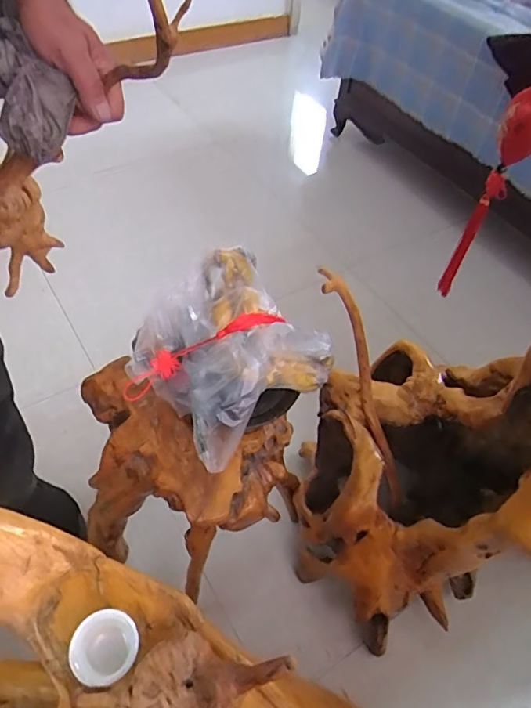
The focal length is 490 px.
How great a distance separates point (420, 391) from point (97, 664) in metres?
0.58

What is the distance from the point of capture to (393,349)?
0.93m

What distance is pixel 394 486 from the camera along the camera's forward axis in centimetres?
81.3

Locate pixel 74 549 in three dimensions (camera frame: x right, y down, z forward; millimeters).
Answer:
(-211, 215, 541)

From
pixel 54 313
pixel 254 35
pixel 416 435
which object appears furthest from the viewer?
pixel 254 35

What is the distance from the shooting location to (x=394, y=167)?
1.69 meters

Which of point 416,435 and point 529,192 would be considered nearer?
point 416,435

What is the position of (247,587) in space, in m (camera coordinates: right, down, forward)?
(-0.038, 0.476, 1.001)

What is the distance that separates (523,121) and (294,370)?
41.3 cm

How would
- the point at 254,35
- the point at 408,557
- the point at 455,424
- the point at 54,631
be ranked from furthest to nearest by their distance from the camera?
the point at 254,35 → the point at 455,424 → the point at 408,557 → the point at 54,631

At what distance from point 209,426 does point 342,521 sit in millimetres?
308

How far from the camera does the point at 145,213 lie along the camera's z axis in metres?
1.81

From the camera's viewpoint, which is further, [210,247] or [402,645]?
[210,247]

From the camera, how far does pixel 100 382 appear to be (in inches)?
27.97

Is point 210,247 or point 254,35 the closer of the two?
point 210,247

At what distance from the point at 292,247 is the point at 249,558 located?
113.0 cm

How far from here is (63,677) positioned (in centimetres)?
47.6

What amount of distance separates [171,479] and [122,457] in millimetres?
78

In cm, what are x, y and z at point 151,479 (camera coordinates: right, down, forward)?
(-14.8, 16.3, 63.8)

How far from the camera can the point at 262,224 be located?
197.2cm

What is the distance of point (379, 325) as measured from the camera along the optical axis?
1472 millimetres

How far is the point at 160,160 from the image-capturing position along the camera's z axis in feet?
6.52

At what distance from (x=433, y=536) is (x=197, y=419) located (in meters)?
0.36
